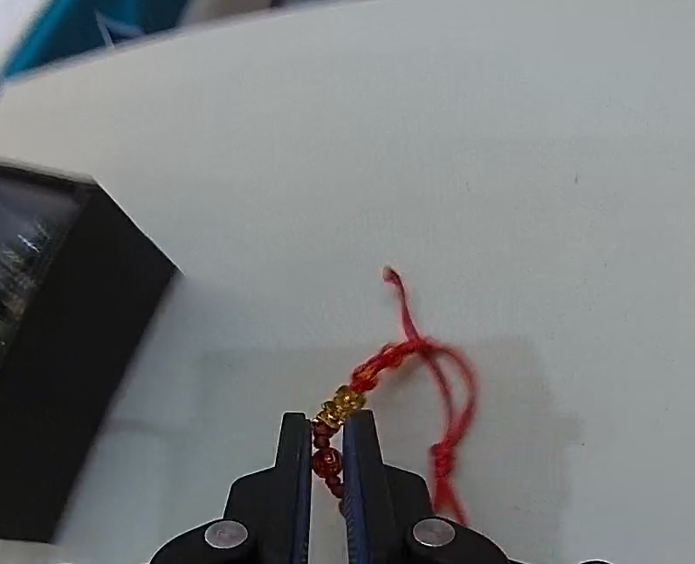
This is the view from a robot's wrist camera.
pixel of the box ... (71, 354)
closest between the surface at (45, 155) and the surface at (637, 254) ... the surface at (637, 254)
